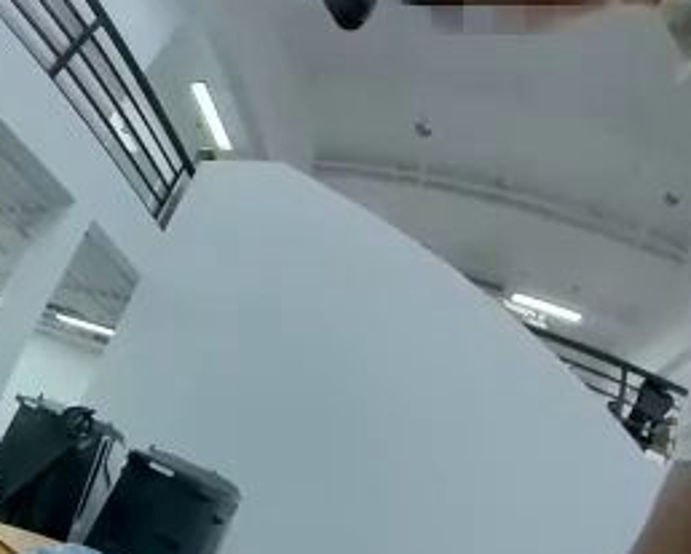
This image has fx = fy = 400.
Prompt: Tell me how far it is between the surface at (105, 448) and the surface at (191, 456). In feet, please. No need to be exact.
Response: 2 feet

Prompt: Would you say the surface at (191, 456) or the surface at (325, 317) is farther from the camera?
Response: the surface at (325, 317)

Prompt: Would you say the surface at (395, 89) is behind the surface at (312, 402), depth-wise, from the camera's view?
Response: yep

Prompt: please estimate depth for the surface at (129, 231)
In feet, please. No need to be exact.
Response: 9 feet

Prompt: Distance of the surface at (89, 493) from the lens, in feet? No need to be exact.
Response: 5 feet

